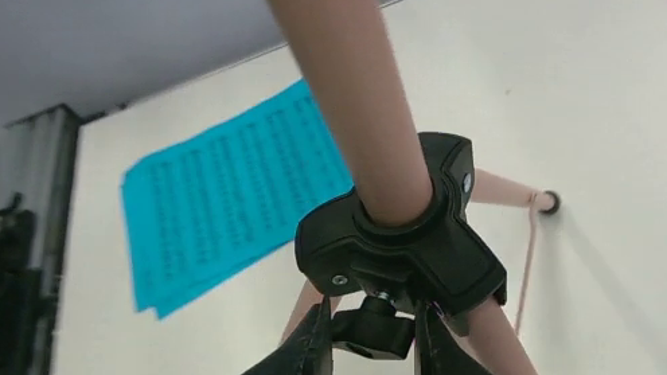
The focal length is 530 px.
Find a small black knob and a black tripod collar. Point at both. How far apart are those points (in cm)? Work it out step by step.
Small black knob: at (370, 328), depth ≈ 14.4 cm
Black tripod collar: at (396, 246), depth ≈ 14.3 cm
Offset in the image plane ≈ 2.3 cm
Depth offset = 14.4 − 14.3 = 0.1 cm
Straight-line distance = √(offset in the image plane² + depth offset²) = √(2.3² + 0.1²) = 2.3 cm
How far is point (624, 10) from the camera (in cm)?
55.9
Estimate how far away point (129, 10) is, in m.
0.65
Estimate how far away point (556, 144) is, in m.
0.49
